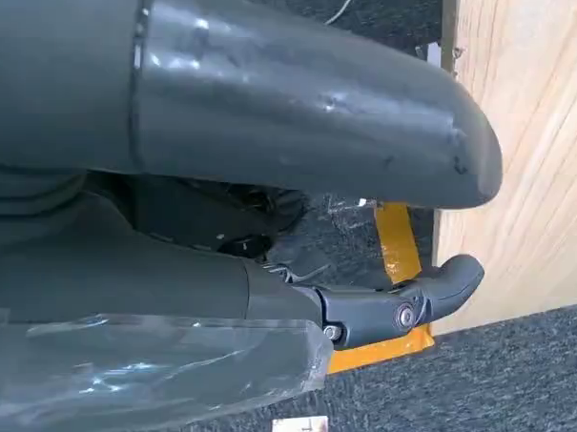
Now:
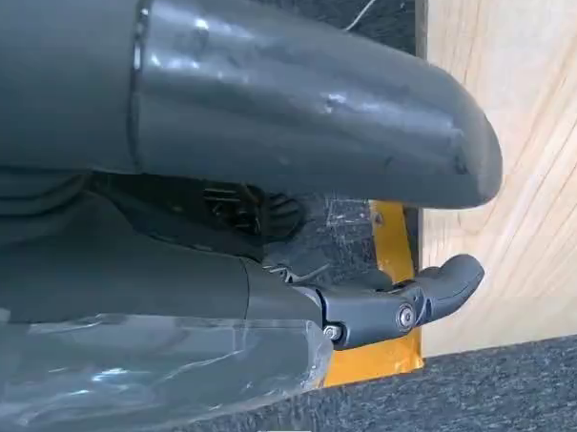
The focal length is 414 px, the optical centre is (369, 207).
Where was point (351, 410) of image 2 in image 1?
[365, 392]
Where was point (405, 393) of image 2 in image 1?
[418, 371]
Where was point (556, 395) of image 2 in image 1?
[565, 363]
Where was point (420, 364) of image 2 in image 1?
[430, 342]
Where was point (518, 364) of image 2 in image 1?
[527, 336]
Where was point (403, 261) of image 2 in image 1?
[407, 246]
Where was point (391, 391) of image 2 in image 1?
[404, 371]
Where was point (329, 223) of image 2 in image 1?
[330, 210]
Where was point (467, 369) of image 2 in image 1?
[477, 344]
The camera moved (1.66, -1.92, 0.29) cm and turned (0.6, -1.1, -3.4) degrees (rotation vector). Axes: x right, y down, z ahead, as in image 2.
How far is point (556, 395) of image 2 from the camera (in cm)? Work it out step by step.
Same point in image 1: (565, 363)
Lens distortion: small
Corrected for the turn = (565, 363) rotated by (-0.6, 1.1, 3.4) degrees = (566, 381)
Shift in y = 381 − 395 = -14 px
Pixels from centre = 381 − 207 = 174 px
Depth = (focal length × move down − pixels from centre × move ahead) / shift = (414 × (-1.92) − 174 × 0.29) / (-14) = (-794.88 − 50.46) / (-14) = -845.34 / (-14) = 60.4 cm
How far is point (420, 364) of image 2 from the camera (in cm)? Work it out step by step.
Same point in image 1: (430, 342)
Lens distortion: small
Corrected for the turn = (430, 342) rotated by (-0.6, 1.1, 3.4) degrees = (430, 351)
Shift in y = 351 − 364 = -13 px
Pixels from centre = 351 − 207 = 144 px
Depth = (focal length × move down − pixels from centre × move ahead) / shift = (414 × (-1.92) − 144 × 0.29) / (-13) = (-794.88 − 41.76) / (-13) = -836.64 / (-13) = 64.4 cm
